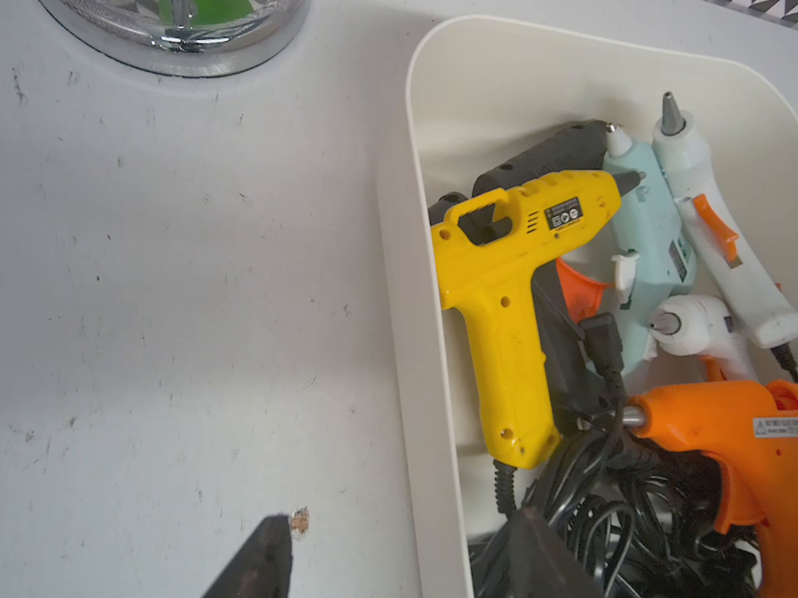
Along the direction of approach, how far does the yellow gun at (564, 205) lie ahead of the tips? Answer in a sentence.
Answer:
Moving straight along its axis, the tool tip reaches the level of the yellow gun at (564, 205) after 136 mm.
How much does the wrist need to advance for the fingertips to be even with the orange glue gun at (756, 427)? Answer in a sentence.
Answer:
The remaining forward travel before the fingers are even with the orange glue gun at (756, 427) is 89 mm.
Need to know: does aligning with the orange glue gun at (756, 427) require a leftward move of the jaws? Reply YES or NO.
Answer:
NO
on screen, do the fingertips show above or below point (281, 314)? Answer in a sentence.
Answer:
The fingertips appear below point (281, 314) in the shot.
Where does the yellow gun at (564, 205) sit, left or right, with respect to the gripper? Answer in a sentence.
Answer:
With respect to the fingers, the yellow gun at (564, 205) is located on the right.
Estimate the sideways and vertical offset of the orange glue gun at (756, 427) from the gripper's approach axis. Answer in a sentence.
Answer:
The sideways and vertical offset from the gripper's axis to the orange glue gun at (756, 427) is 195 mm right and 71 mm down.
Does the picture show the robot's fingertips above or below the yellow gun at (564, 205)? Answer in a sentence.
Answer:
The robot's fingertips appear below the yellow gun at (564, 205) in the picture.
